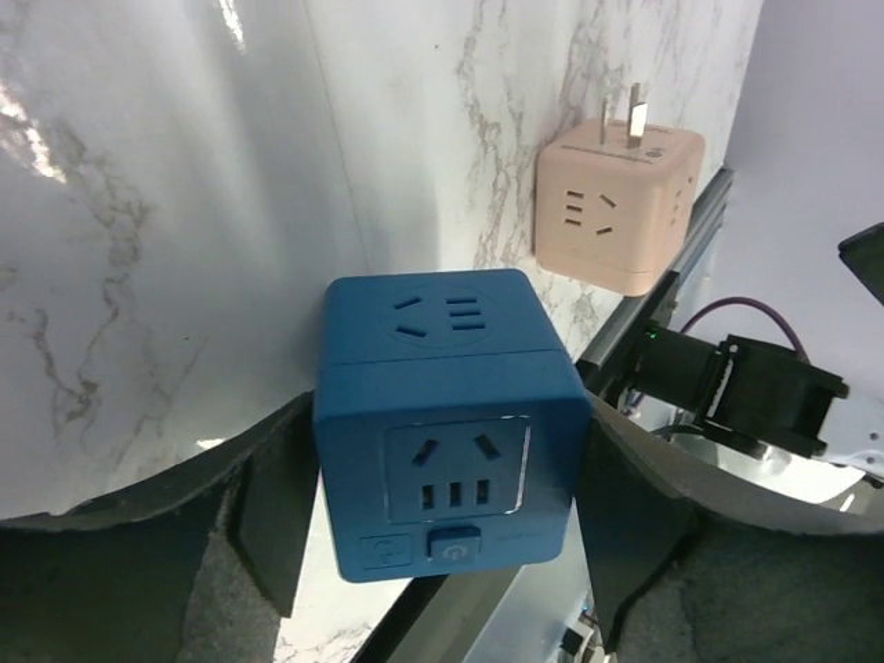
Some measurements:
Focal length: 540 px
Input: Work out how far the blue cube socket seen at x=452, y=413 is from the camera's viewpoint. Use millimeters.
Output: 114
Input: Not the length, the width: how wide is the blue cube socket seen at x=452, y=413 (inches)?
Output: 2.4
